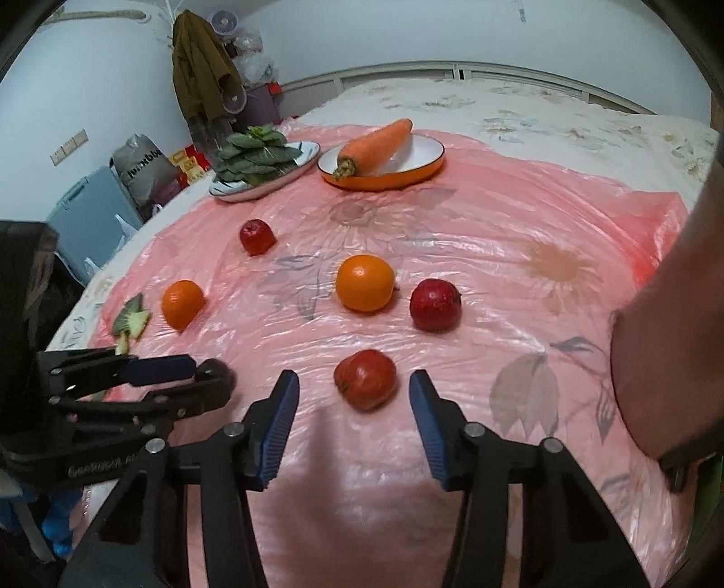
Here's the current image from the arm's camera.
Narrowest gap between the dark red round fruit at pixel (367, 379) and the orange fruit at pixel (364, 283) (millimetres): 43 mm
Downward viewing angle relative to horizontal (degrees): 48°
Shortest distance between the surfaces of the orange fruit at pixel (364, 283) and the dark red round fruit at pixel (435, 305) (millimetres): 17 mm
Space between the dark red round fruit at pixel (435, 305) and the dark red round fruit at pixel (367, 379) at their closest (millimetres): 34 mm
